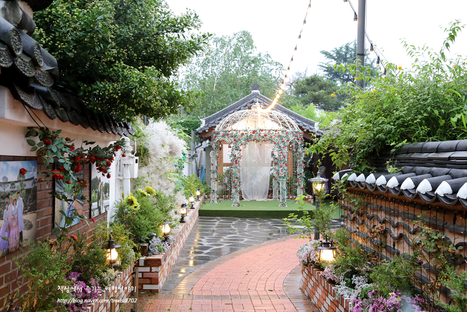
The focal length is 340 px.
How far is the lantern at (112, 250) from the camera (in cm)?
452.0
